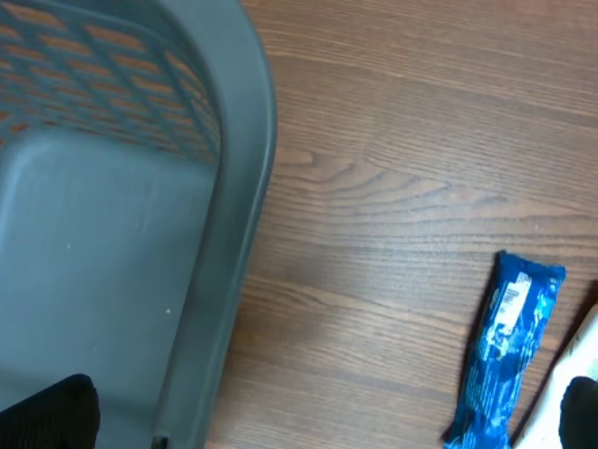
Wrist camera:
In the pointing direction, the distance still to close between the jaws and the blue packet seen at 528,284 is 260 mm.
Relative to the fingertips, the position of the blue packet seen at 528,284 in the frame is higher.
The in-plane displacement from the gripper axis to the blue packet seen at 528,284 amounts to 179 mm to the right and 127 mm down.
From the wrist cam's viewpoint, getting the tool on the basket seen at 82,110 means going up.
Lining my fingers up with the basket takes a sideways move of 182 mm to the left.
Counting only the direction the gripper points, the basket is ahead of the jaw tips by 269 mm.
